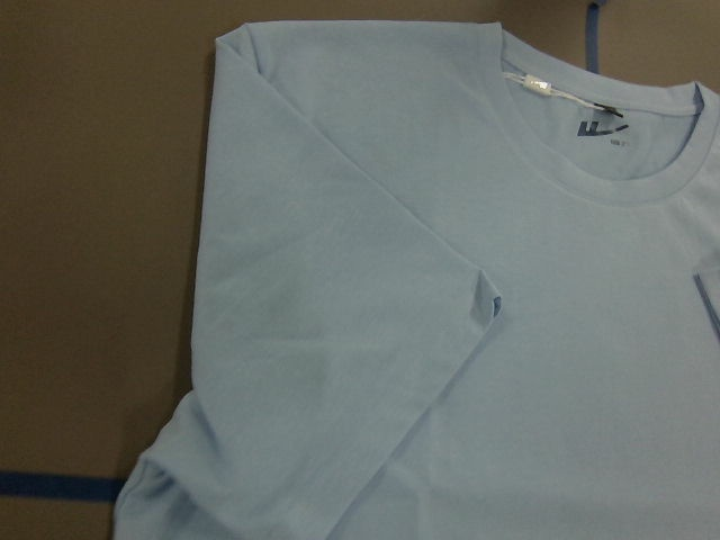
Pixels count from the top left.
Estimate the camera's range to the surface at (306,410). roughly 24.8 cm
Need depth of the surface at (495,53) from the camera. roughly 33.9 cm
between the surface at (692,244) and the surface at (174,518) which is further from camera the surface at (692,244)
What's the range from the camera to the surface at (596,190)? roughly 33.3 cm
